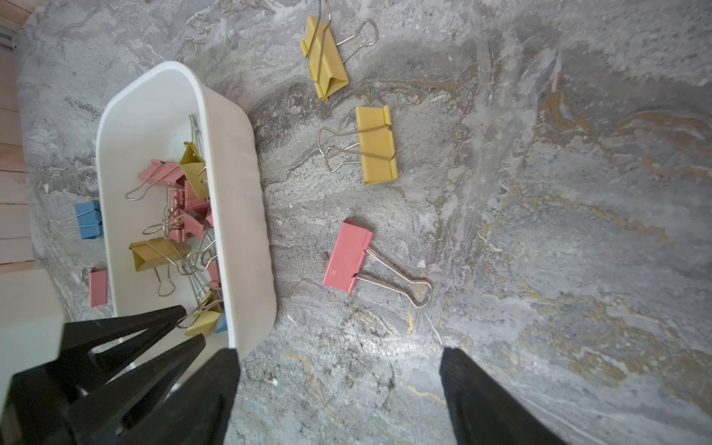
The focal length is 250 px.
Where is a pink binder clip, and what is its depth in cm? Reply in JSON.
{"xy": [352, 246], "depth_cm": 19.2}
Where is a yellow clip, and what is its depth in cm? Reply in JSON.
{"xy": [332, 79], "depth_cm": 19.0}
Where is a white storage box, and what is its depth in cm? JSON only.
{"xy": [144, 125], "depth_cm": 26.2}
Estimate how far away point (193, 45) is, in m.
0.28
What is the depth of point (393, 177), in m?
0.18
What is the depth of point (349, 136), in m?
0.20
